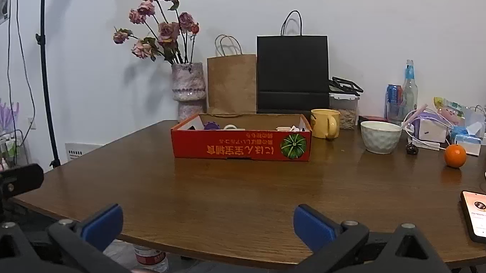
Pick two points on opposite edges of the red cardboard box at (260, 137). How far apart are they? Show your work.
Actual size: about 32.5 cm
Endpoints: (171, 137), (311, 137)
Apparent size = 311 - 171 = 140 px
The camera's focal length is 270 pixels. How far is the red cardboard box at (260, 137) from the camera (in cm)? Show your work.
Distance = focal length * actual size / apparent size = 270 * 32.5 / 140 = 62.7 cm
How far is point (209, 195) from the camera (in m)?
0.451
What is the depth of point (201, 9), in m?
1.016
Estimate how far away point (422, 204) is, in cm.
33.4
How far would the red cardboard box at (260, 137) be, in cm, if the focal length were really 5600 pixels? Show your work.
Distance = focal length * actual size / apparent size = 5600 * 32.5 / 140 = 1300.0 cm
